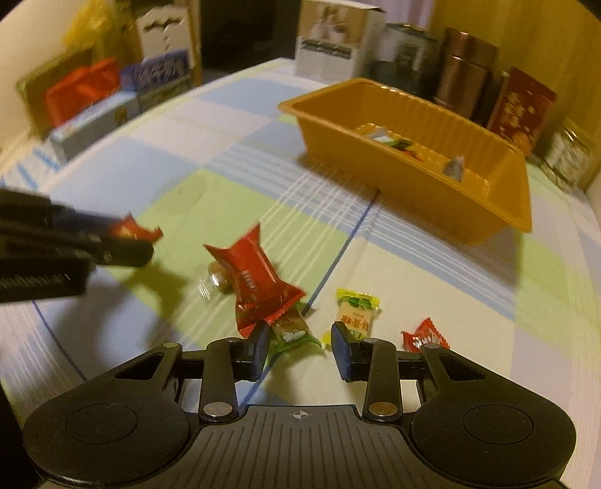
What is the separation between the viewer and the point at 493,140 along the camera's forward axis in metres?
0.304

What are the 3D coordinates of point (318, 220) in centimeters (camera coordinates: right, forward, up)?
(1.6, 25.2, 2.1)

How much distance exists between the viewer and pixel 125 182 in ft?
0.870

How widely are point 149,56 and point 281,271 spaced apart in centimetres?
138.0

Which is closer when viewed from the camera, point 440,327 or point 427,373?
point 427,373

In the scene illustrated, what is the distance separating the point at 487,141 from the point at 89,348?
493mm

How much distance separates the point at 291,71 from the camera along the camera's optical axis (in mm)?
549

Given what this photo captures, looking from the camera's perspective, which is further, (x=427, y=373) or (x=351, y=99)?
(x=351, y=99)

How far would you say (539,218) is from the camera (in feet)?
0.987

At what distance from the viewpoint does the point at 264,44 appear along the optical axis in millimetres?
683

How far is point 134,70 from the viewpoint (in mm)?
599

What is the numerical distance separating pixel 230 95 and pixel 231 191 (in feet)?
0.885

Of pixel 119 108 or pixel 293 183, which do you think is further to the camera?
pixel 119 108

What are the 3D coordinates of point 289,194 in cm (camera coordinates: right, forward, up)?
(-1.0, 27.1, 4.9)

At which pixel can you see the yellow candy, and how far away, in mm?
(355, 310), 181 mm

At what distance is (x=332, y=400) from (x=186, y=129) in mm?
364

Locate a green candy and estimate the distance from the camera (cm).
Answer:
(291,331), 16.3 cm

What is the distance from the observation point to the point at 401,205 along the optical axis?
0.274 m

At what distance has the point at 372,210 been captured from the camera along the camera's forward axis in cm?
26.8
